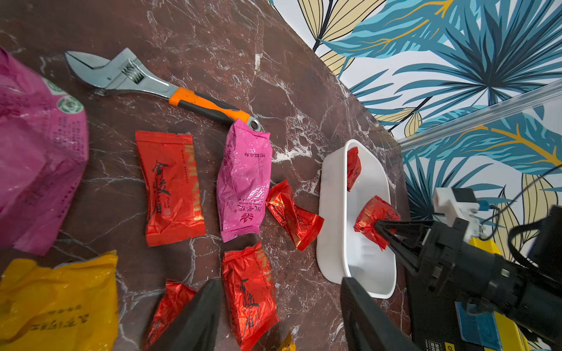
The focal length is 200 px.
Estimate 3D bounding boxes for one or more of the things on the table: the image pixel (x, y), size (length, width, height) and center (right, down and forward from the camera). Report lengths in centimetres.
pink foil packet: [243, 181], [12.1, 5.2, 4.8], [-4.8, 0.8, 24.1] cm

